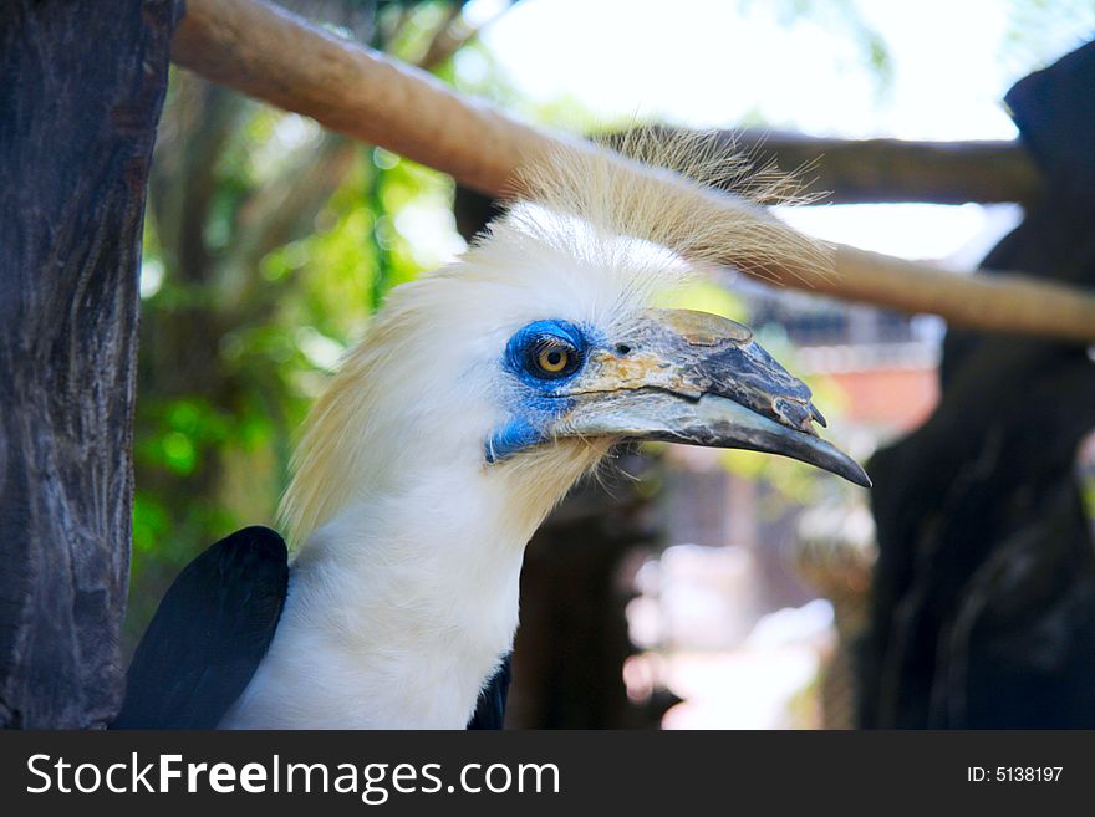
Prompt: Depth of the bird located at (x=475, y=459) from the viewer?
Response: 64.0 centimetres

